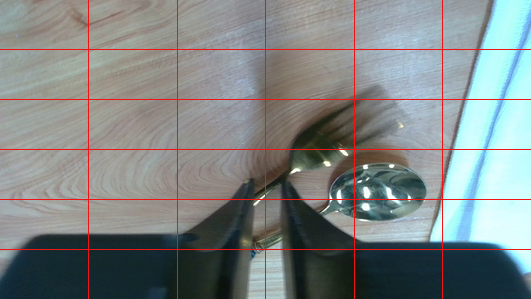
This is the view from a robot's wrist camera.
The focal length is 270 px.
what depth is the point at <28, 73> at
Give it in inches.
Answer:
Approx. 5.6 inches.
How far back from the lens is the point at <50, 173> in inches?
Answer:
Approx. 6.8 inches.
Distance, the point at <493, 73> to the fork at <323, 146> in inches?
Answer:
Approx. 3.0 inches.
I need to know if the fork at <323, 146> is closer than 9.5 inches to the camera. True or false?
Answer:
True.
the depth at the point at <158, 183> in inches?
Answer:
Approx. 6.5 inches.
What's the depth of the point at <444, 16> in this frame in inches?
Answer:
Approx. 4.2 inches.
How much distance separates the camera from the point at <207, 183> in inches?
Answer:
Approx. 6.2 inches.
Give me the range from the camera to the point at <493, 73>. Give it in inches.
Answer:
Approx. 4.4 inches.
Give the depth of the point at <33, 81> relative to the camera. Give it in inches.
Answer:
Approx. 5.7 inches.
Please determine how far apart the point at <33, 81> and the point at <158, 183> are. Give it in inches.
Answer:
Approx. 3.3 inches.
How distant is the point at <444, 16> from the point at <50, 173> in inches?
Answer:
Approx. 9.1 inches.
